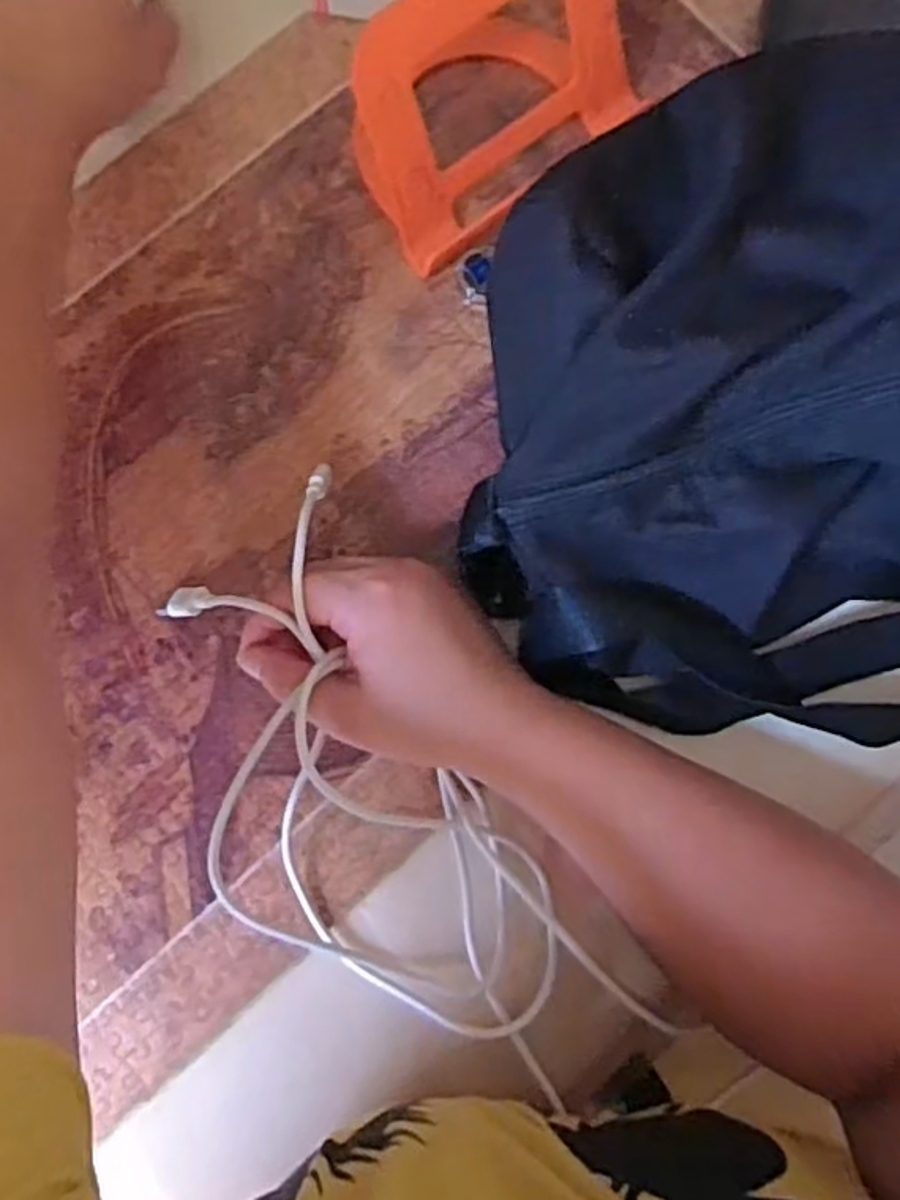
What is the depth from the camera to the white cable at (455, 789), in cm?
37.4
